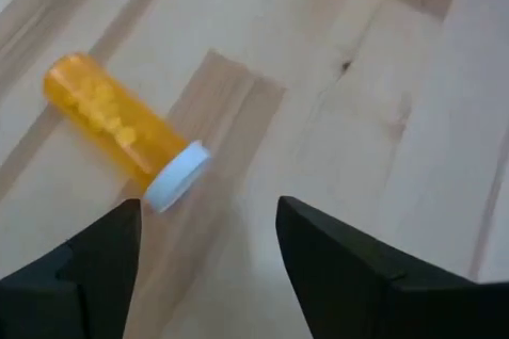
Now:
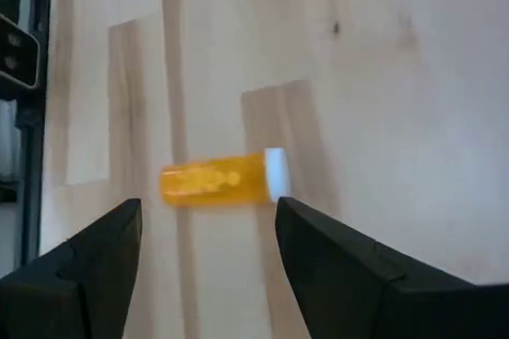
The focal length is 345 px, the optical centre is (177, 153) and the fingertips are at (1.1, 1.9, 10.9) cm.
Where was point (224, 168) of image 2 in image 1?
[128, 116]
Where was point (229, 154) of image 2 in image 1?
[149, 102]
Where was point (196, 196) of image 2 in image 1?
[77, 113]
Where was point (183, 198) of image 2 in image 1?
[63, 100]
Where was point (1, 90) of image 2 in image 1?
out of view
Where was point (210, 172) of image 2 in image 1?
[111, 109]
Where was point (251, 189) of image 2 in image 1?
[138, 162]
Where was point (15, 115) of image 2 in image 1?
out of view
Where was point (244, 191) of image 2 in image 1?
[128, 159]
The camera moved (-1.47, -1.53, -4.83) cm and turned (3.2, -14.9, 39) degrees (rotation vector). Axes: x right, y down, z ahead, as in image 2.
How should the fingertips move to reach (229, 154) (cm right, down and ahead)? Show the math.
Match in image 1: (149, 102)
Lens distortion: small
With the camera's turn undone = (149, 102) rotated by (-3.2, 14.9, -39) degrees = (213, 120)
Parallax in y = 120 - 154 = -34 px
Pixels from centre = 120 - 153 = -33 px
Depth = (focal length × move down - pixels from centre × move ahead) / parallax = (345 × (-1.53) - (-33) × (-4.83)) / (-34) = (-527.85 - 159.39) / (-34) = -687.24 / (-34) = 20.2 cm
Right of the camera = (x - centre x) × depth / focal length = (229 - 177) × 20.2 / 345 = 3.0 cm
Down from the camera = (y - centre y) × depth / focal length = (154 - 153) × 20.2 / 345 = 0.1 cm
Offset = (right, down, depth) - fingertips = (3.0, 0.1, 20.2) - (1.1, 1.9, 10.9) = (1.9, -1.8, 9.3) cm
If I closed now, would that point be between the fingertips? no
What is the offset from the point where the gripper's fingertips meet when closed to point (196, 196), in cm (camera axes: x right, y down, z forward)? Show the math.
Match in image 1: (77, 113)
Lens distortion: small
With the camera's turn undone = (77, 113) rotated by (-3.2, 14.9, -39) degrees = (166, 172)
Parallax in x = 166 - 196 = -30 px
Pixels from centre = 166 - 177 = -11 px
Depth = (focal length × move right - pixels from centre × move ahead) / parallax = (345 × (-1.47) - (-11) × (-4.83)) / (-30) = (-507.15 - 53.13) / (-30) = -560.28 / (-30) = 18.7 cm
Right of the camera = (x - centre x) × depth / focal length = (196 - 177) × 18.7 / 345 = 1.0 cm
Down from the camera = (y - centre y) × depth / focal length = (196 - 153) × 18.7 / 345 = 2.3 cm
Offset = (right, down, depth) - fingertips = (1.0, 2.3, 18.7) - (1.1, 1.9, 10.9) = (-0.1, 0.4, 7.8) cm
If I closed now, would that point be between the fingertips? no
